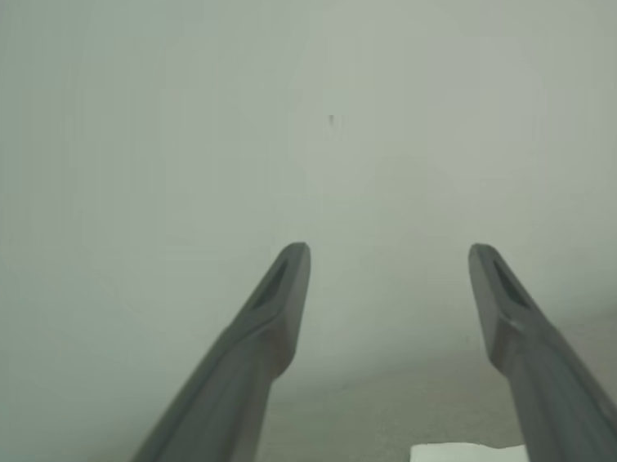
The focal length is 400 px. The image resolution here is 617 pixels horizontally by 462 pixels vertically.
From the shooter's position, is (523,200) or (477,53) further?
(523,200)

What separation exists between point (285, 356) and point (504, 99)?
0.465 m

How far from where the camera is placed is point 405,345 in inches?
21.56

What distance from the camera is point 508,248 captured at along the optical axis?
1.681ft

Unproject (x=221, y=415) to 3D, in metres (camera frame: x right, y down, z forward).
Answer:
(-0.014, 0.030, 0.066)

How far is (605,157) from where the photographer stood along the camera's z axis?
19.05 inches

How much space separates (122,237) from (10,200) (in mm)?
104

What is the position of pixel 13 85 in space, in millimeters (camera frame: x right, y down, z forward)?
(-262, -131, 391)

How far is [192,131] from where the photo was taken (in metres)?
0.421

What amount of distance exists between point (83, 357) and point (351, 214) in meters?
0.351

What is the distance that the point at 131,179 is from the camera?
0.430 metres

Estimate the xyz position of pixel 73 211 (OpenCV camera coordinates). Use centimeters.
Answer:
(-23.3, -1.9, 43.3)

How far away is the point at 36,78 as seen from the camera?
39.2 centimetres

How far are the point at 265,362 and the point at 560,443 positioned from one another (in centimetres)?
5.5

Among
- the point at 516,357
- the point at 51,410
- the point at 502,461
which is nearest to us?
the point at 516,357

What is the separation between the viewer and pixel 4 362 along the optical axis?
0.479 metres

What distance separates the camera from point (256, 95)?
41.6 centimetres

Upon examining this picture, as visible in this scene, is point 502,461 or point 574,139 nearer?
point 502,461

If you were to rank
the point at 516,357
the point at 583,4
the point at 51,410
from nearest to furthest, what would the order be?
1. the point at 516,357
2. the point at 583,4
3. the point at 51,410

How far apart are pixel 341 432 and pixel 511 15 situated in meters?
0.471

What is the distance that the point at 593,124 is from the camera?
46.6 cm

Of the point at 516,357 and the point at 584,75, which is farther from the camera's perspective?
the point at 584,75

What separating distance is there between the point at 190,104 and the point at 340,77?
15.3cm
